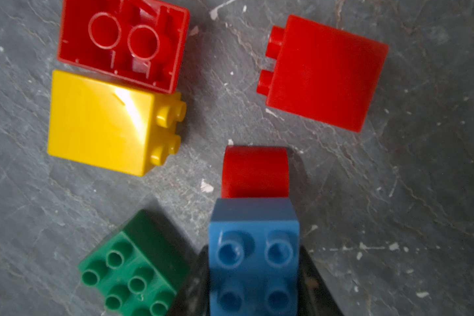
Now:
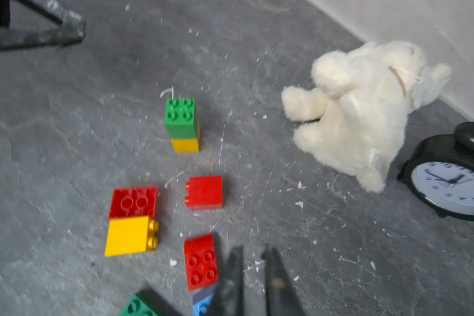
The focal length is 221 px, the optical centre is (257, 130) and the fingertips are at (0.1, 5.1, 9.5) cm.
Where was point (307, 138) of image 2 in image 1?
out of view
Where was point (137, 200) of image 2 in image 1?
[133, 31]
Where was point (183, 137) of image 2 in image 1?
out of view
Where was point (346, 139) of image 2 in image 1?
out of view
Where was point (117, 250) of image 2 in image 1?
[74, 155]
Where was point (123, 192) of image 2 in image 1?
out of view
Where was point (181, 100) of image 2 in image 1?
out of view
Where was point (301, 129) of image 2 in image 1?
out of view
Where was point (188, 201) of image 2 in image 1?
[266, 85]
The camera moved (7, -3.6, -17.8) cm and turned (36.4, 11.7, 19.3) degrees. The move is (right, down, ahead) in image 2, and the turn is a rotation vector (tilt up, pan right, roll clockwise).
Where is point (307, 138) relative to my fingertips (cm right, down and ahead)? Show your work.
Match in image 1: out of view, so can't triangulate
Estimated depth ~ 31.1 cm
Right of the camera = (x - centre x) * depth / focal length = (307 - 257) * 31.1 / 221 = 7.0 cm
Down from the camera = (y - centre y) * depth / focal length = (138 - 130) * 31.1 / 221 = 1.1 cm
Offset = (right, down, depth) - fingertips = (7.0, 1.1, 31.1) - (0.1, 5.1, 9.5) = (6.9, -4.0, 21.6) cm
Is that point where the fingertips would close? no
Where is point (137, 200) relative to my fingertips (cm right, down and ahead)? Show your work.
Match in image 1: (133, 31)
Lens distortion: small
Corrected for the turn = (133, 31) rotated by (-36.4, -11.7, -19.3) degrees = (62, 234)
Disparity in x = 62 - 137 = -75 px
Pixels from centre = 62 - 257 = -195 px
Depth = (focal length * move right - pixels from centre * move ahead) / disparity = (221 * 7 - (-195) * (-17.8)) / (-75) = (1547 - 3471) / (-75) = -1924 / (-75) = 25.7 cm
Right of the camera ~ -14.0 cm
Down from the camera ~ 7.6 cm
Offset = (right, down, depth) - fingertips = (-14.0, 7.6, 25.7) - (0.1, 5.1, 9.5) = (-14.1, 2.5, 16.2) cm
Is that point where the fingertips would close? no
